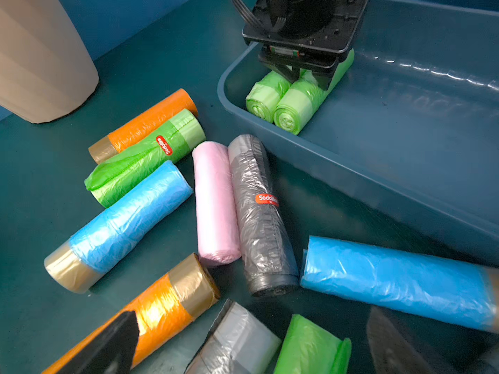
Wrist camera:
axial distance tip to the grey roll at [272, 275]:
3 inches
L/R offset from the gripper to the blue roll at [108, 237]:
left 6 inches
jaw tips to the blue roll at [108, 237] forward along the approach axis:
5 inches
left/right shift for the orange roll at [141, 126]:
left 6 inches
the orange roll at [141, 126] offset from the fingertips along pointing direction:
10 inches
required lateral move for the grey roll at [272, 275]:
right
